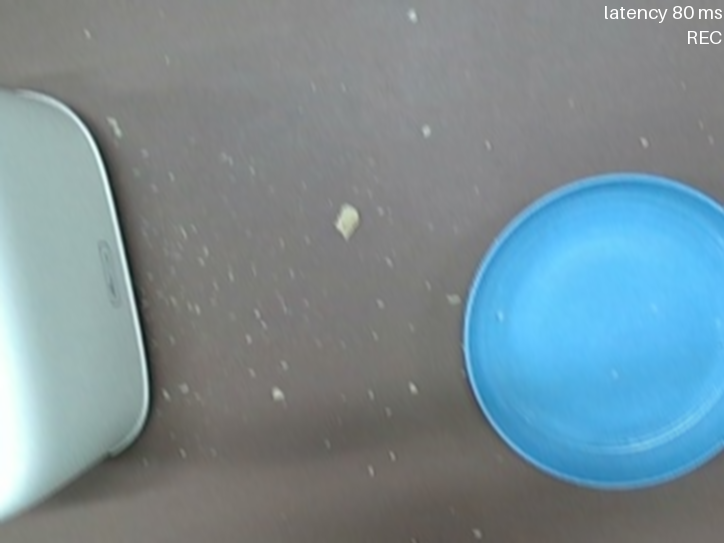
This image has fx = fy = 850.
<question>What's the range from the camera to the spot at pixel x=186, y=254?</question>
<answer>0.561 meters</answer>
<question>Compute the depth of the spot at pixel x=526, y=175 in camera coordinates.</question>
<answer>0.537 meters</answer>
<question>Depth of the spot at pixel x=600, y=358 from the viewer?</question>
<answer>0.537 meters</answer>
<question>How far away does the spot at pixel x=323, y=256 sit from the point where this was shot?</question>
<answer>0.553 meters</answer>
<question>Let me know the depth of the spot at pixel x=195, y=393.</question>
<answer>0.568 meters</answer>
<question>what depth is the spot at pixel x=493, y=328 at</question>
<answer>0.535 meters</answer>
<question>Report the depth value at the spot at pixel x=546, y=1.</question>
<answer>0.528 meters</answer>
